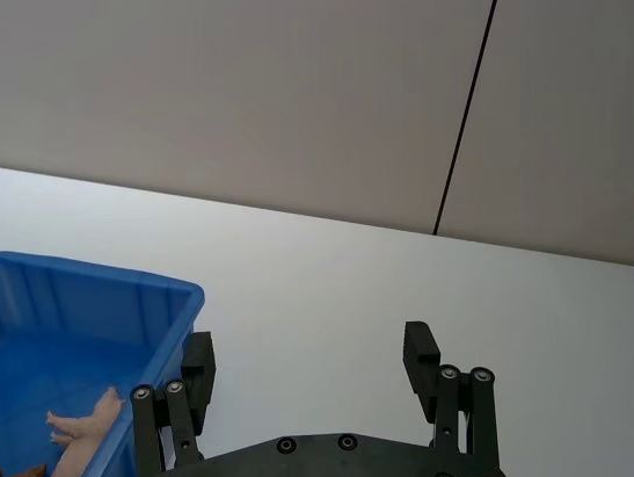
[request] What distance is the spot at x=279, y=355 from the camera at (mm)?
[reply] Depth: 386 mm.
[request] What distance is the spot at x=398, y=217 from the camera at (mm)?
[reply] Depth: 569 mm.
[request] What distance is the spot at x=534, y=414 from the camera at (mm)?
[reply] Depth: 362 mm.
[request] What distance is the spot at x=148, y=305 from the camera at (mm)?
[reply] Depth: 345 mm.
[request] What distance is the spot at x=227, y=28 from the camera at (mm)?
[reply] Depth: 480 mm.
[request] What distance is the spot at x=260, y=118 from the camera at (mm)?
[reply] Depth: 529 mm.
